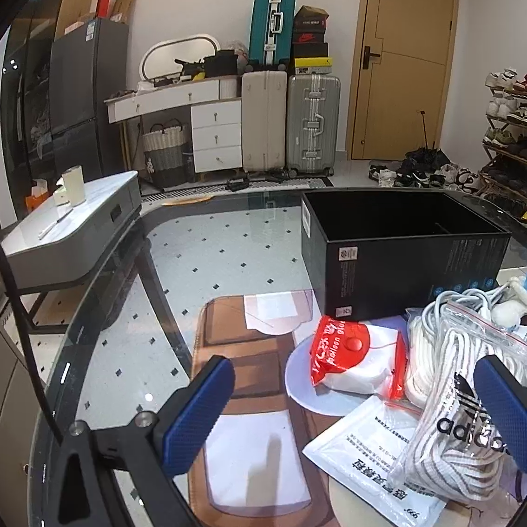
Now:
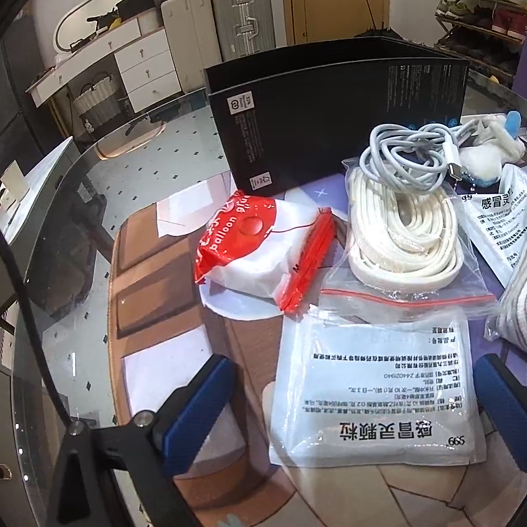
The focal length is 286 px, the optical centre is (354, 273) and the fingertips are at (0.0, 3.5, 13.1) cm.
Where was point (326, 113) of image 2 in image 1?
[403, 272]
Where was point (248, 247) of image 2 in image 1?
[355, 359]
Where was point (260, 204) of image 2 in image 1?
[355, 329]
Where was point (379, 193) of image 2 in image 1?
[432, 342]
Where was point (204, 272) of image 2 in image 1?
[321, 377]
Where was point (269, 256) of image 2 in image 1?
[376, 365]
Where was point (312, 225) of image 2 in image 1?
[397, 345]
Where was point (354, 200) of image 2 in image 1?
[414, 343]
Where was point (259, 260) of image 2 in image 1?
[367, 367]
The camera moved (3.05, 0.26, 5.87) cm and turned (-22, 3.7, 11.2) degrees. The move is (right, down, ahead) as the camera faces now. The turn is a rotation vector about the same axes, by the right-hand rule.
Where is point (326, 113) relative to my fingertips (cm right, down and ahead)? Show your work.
Match in image 1: (403, 272)
Lens distortion: too large to triangulate
Depth by eye ≈ 14.2 cm
Right of the camera ≈ -1.6 cm
Down from the camera ≈ -9.0 cm
From the fingertips = (right, down, depth) - fingertips = (-1.6, -9.0, 14.2) - (0.0, 3.5, 13.1) = (-1.6, -12.5, 1.1) cm
Between the fingers? no
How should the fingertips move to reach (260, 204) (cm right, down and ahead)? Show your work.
Match in image 1: (355, 329)
Lens distortion: small
Corrected for the turn = (355, 329) rotated by (22, -3.7, -11.2) degrees = (336, 219)
Disparity in x = 336 - 260 = 76 px
Pixels from centre = 336 - 354 = -18 px
Depth = (focal length * move right - pixels from centre * move ahead) / disparity = (286 * 3.05 - (-18) * 5.87) / 76 = (872.3 - (-105.66)) / 76 = 977.96 / 76 = 12.9 cm
Right of the camera ≈ -4.5 cm
Down from the camera ≈ -3.3 cm
From the fingertips = (right, down, depth) - fingertips = (-4.5, -3.3, 12.9) - (0.0, 3.5, 13.1) = (-4.5, -6.8, -0.2) cm
Between the fingers? no
